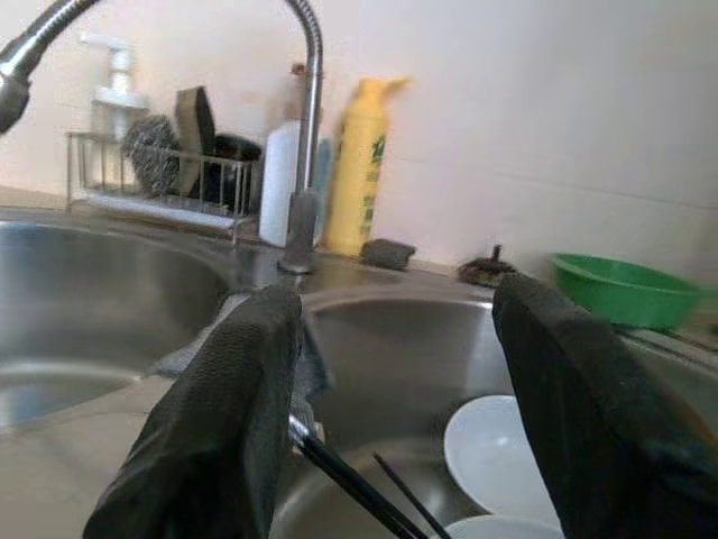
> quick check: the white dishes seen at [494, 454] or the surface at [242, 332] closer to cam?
the surface at [242, 332]
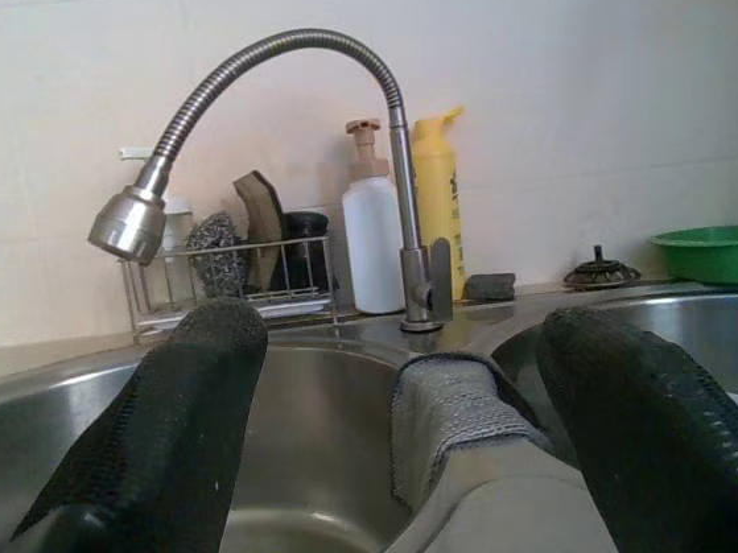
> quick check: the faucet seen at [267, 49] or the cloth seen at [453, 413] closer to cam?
the cloth
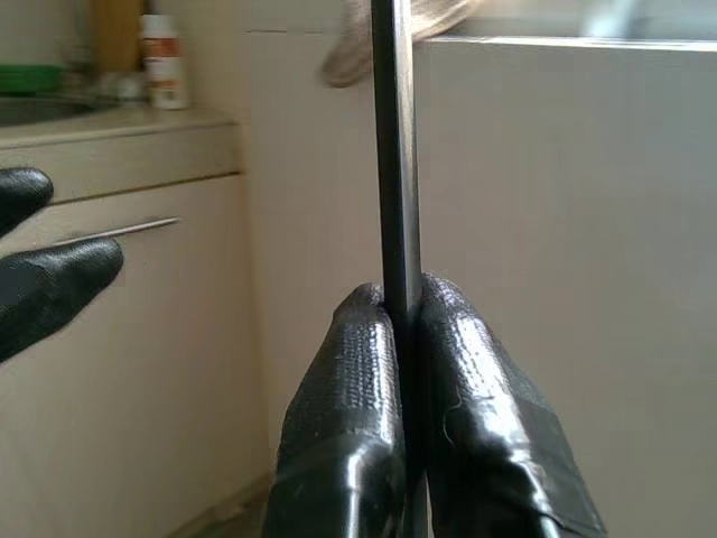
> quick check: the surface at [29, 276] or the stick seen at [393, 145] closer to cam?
the stick seen at [393, 145]
